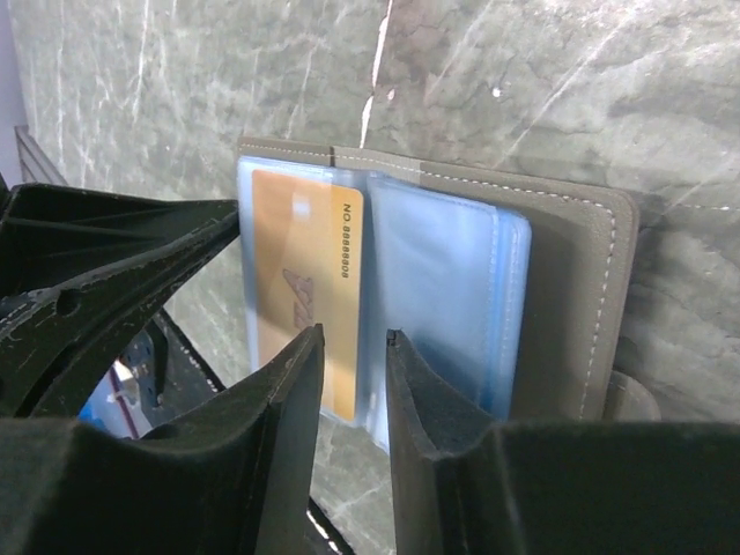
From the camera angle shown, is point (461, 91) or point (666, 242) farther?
point (461, 91)

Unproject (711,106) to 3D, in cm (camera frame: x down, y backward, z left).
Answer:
(-3.2, -9.2, -6.4)

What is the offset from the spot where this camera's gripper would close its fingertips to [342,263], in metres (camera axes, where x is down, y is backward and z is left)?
(-0.023, -0.014, 0.004)

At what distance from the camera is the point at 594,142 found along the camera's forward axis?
0.358 feet

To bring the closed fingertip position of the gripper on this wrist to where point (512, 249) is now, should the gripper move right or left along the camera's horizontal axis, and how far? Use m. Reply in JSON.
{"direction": "right", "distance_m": 0.036}

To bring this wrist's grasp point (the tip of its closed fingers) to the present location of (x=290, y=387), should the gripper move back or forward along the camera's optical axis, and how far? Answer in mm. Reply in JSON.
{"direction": "back", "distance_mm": 54}

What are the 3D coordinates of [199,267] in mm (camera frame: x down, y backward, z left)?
(-4, -194, 66)

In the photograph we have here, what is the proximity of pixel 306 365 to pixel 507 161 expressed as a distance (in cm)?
7.0

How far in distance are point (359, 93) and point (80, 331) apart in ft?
0.377

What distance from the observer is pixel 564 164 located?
11.5 cm

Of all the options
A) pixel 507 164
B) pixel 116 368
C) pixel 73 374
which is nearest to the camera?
pixel 507 164

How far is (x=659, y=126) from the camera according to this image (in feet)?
0.325

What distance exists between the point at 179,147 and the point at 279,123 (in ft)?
0.320

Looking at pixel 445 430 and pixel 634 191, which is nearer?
pixel 445 430

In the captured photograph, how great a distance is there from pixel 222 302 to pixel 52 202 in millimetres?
103

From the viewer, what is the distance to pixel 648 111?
100mm

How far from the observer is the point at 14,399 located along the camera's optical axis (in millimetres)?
134

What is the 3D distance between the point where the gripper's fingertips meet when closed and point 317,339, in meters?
0.017

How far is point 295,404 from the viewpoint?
9.9 cm

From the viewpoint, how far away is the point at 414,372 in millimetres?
104

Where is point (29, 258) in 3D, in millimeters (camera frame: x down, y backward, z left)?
(-7, -173, 118)

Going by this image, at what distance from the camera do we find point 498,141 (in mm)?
126

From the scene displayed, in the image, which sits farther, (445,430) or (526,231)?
(526,231)

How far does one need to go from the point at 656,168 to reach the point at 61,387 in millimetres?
170

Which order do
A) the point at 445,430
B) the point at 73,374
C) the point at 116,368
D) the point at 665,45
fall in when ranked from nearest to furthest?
the point at 445,430, the point at 665,45, the point at 73,374, the point at 116,368

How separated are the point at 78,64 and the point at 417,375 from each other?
38.1 cm

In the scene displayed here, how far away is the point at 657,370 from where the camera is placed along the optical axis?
11.1cm
